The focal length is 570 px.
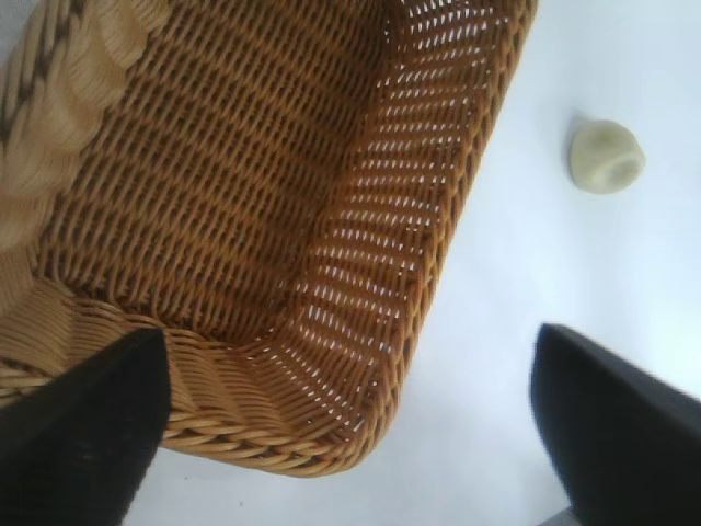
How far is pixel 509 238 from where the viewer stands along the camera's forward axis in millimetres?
415

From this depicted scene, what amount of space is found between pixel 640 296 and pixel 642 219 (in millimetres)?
68

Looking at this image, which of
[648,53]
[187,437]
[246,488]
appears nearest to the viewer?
[187,437]

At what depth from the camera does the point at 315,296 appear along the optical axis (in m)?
0.29

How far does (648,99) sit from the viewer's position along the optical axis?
486 mm

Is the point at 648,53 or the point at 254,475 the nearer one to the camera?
the point at 254,475

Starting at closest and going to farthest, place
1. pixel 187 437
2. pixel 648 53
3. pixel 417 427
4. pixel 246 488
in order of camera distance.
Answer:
pixel 187 437 → pixel 246 488 → pixel 417 427 → pixel 648 53

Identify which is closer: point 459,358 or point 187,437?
point 187,437

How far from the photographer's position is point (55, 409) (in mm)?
84

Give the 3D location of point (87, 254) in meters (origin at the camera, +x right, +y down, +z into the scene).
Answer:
(-0.118, 0.003, 0.248)

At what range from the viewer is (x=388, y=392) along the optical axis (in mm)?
243

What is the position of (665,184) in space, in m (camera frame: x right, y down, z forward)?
(0.277, -0.057, 0.512)

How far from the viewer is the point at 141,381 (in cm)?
10.8

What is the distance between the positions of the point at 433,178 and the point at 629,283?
12.18 inches

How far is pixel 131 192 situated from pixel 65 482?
0.637ft

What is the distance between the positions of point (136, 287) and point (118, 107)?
3.18 inches

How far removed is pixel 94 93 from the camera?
0.724 ft

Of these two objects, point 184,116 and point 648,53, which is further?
point 648,53

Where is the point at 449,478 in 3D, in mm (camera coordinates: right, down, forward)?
(65, 162, 400)

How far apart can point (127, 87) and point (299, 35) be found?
0.09 meters

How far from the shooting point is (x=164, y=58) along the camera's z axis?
26.0 cm

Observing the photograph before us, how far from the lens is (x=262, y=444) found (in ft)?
0.71

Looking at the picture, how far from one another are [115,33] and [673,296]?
0.52 meters
